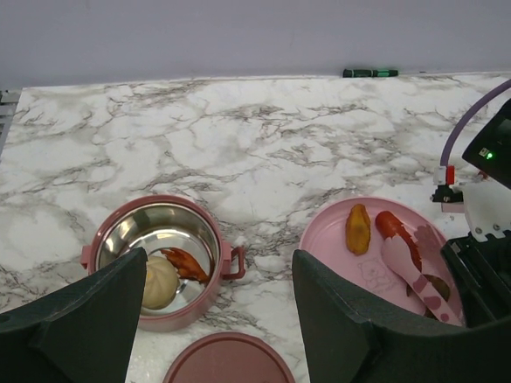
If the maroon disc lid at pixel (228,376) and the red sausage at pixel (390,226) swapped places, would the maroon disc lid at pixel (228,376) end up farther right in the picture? yes
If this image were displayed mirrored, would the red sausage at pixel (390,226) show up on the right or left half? left
